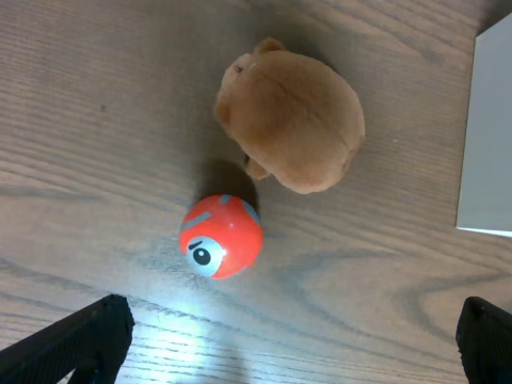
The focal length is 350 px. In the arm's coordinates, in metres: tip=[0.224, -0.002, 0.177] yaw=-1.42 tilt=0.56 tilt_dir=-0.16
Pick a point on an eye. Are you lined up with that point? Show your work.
Eye: at (205, 255)
Spot straight below the gripper: (248, 258)
Gap right in the image: about -0.028 m
Gap up in the image: about 0.002 m
Image right, in the arm's axes = (cos(yaw), sin(yaw)) = (cos(-1.42), sin(-1.42)) = (0.150, -0.989)
Image up, in the arm's axes = (-sin(yaw), cos(yaw)) = (0.989, 0.150)
Move = gap right * image right + gap up * image up = -0.028 * (0.150, -0.989) + 0.002 * (0.989, 0.150) = (-0.002, 0.028) m
Goal = tip + move = (0.224, -0.002) + (-0.002, 0.028) = (0.222, 0.026) m
Length of the move = sqrt((-0.002)^2 + 0.028^2) = 0.028 m
Lined up (within 0.02 m)? 0.028 >= 0.02, so no
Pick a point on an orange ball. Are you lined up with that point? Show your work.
Orange ball: at (221, 233)
Spot straight below the gripper: (248, 258)
Gap right in the image: about -0.018 m
Gap up in the image: about 0.017 m
Image right, in the arm's axes = (cos(yaw), sin(yaw)) = (cos(-1.42), sin(-1.42)) = (0.150, -0.989)
Image up, in the arm's axes = (-sin(yaw), cos(yaw)) = (0.989, 0.150)
Move = gap right * image right + gap up * image up = -0.018 * (0.150, -0.989) + 0.017 * (0.989, 0.150) = (0.014, 0.020) m
Goal = tip + move = (0.224, -0.002) + (0.014, 0.020) = (0.238, 0.018) m
Length of the move = sqrt(0.014^2 + 0.020^2) = 0.024 m
Lined up (within 0.02 m)? 0.024 >= 0.02, so no
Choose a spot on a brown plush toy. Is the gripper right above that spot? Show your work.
Brown plush toy: at (288, 108)
Spot straight below the gripper: (248, 258)
Gap right in the image: about 0.021 m
Gap up in the image: about 0.094 m
Image right, in the arm's axes = (cos(yaw), sin(yaw)) = (cos(-1.42), sin(-1.42)) = (0.150, -0.989)
Image up, in the arm's axes = (-sin(yaw), cos(yaw)) = (0.989, 0.150)
Move = gap right * image right + gap up * image up = 0.021 * (0.150, -0.989) + 0.094 * (0.989, 0.150) = (0.096, -0.007) m
Goal = tip + move = (0.224, -0.002) + (0.096, -0.007) = (0.320, -0.009) m
Length of the move = sqrt(0.096^2 + (-0.007)^2) = 0.096 m
Lined up (within 0.02 m)? 0.096 >= 0.02, so no
